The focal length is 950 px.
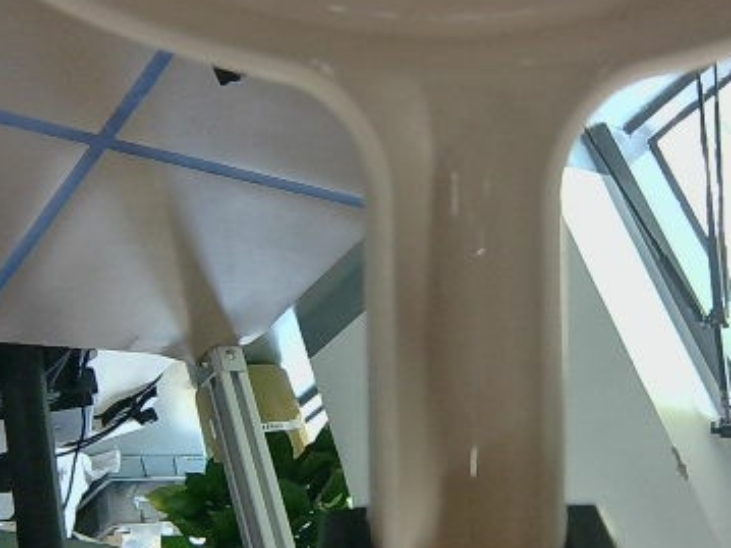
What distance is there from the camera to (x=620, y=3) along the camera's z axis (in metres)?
0.187

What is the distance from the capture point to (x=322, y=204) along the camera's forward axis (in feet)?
2.281

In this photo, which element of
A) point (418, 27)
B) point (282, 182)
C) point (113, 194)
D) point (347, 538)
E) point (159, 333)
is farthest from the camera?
point (159, 333)

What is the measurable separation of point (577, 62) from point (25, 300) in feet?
2.001

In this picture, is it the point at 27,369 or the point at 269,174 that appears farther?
the point at 27,369

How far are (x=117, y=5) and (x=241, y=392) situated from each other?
0.693 meters

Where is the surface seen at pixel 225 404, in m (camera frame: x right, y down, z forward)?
(-0.120, 0.112, 0.815)

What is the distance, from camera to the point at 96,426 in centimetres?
104.8

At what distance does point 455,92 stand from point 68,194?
499 mm

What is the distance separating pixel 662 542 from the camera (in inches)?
73.56

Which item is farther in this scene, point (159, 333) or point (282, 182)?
point (159, 333)

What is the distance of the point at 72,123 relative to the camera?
0.554 metres

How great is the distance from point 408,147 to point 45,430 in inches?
29.67

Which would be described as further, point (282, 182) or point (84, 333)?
point (84, 333)

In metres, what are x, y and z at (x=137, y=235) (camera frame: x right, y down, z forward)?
(-0.157, -0.026, 0.664)

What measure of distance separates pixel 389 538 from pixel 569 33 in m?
0.092

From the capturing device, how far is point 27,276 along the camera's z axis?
2.192 ft

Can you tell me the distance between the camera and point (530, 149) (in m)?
0.148

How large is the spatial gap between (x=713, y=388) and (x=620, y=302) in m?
0.270

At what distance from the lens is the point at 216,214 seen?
0.669 metres

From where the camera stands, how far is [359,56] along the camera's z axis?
0.153 meters

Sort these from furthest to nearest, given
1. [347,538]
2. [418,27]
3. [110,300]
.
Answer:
[110,300] > [418,27] > [347,538]

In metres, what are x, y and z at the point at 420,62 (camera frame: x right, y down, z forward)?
(0.009, -0.034, 0.154)
